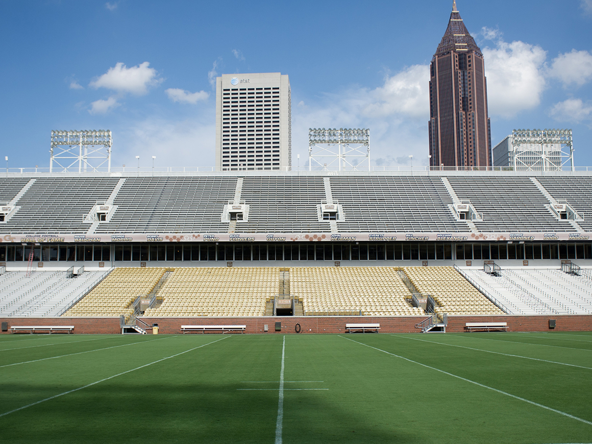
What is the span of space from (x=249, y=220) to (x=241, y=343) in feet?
79.7

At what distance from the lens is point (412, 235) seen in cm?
4533

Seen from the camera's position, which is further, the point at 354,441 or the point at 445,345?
the point at 445,345

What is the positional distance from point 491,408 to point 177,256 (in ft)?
134

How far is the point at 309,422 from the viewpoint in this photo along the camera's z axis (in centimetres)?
849

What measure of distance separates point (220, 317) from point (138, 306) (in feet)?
25.5

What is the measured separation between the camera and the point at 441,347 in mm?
21840

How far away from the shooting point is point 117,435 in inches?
303

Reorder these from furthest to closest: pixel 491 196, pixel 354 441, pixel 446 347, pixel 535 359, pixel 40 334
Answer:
pixel 491 196 > pixel 40 334 > pixel 446 347 > pixel 535 359 > pixel 354 441

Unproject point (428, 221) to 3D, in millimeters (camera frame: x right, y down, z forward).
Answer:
(13135, -57, 47912)

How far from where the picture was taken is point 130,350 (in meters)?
20.5

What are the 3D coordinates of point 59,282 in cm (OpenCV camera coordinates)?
(-2122, 549, 4283)

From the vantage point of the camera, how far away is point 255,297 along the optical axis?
3998cm

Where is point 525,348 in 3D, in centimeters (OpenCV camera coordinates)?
(974, 538, 2045)

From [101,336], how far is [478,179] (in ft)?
144

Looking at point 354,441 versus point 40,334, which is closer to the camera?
point 354,441

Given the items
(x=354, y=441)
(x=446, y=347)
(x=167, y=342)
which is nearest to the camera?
(x=354, y=441)

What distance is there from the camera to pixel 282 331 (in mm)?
35021

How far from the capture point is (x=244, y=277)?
44.0m

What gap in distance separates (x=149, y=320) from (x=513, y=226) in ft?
114

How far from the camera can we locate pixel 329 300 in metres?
39.2

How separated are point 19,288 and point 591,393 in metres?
43.6

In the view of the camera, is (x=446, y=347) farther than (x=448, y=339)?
No
